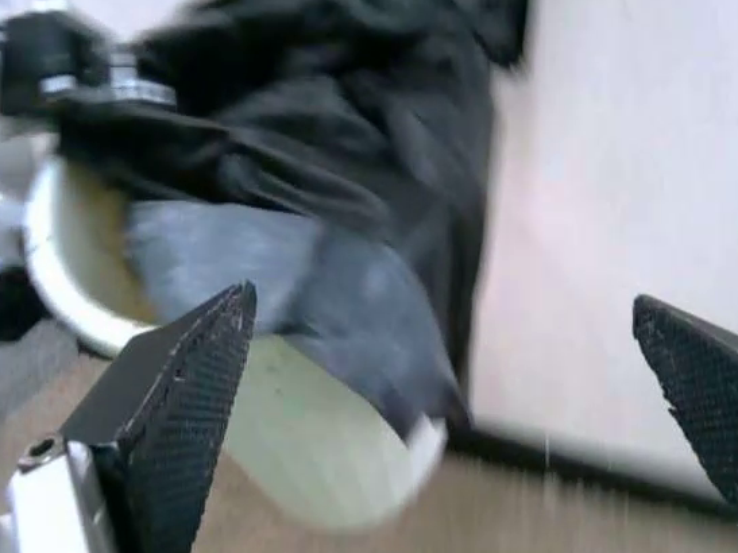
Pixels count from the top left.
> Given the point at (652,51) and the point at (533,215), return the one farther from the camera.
the point at (533,215)
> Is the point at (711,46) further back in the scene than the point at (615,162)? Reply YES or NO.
NO
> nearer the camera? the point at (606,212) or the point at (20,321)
the point at (606,212)
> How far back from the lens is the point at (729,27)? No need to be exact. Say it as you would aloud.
thirty-seven centimetres
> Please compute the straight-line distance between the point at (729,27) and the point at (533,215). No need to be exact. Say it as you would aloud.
twenty-one centimetres
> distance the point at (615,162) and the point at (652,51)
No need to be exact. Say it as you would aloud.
eight centimetres
